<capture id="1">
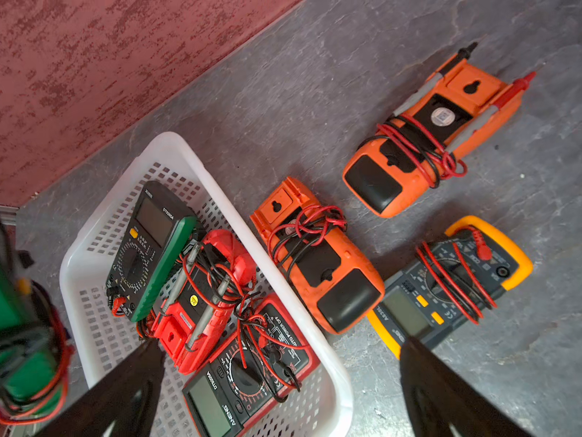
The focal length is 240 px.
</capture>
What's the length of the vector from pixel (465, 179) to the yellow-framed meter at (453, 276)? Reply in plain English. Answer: Looks like 110 millimeters.
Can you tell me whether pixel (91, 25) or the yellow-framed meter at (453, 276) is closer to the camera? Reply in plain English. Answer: The yellow-framed meter at (453, 276) is nearer the lens.
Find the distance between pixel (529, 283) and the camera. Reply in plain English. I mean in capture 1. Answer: About 249 millimeters from the camera.
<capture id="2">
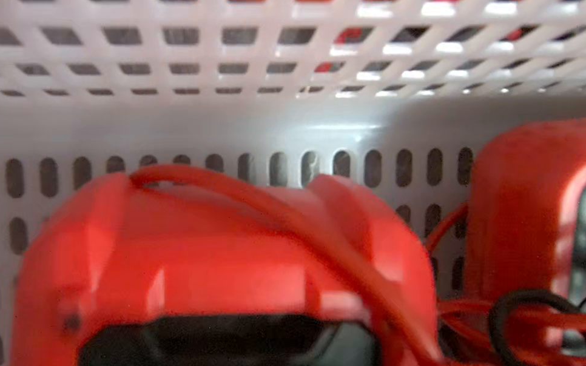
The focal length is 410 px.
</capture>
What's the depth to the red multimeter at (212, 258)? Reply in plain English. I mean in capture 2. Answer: I'd say 65 millimeters.
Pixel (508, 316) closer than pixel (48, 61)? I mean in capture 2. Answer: nope
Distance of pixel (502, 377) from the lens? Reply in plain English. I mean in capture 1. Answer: It's about 246 millimeters away.
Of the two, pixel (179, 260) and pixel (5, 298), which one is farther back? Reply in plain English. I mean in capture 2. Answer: Pixel (5, 298) is deeper.
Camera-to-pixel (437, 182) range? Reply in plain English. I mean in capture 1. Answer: Close to 257 millimeters.
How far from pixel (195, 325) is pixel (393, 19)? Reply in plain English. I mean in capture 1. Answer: My estimate is 450 millimeters.
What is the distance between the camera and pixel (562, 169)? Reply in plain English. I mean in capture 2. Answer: Roughly 99 millimeters.
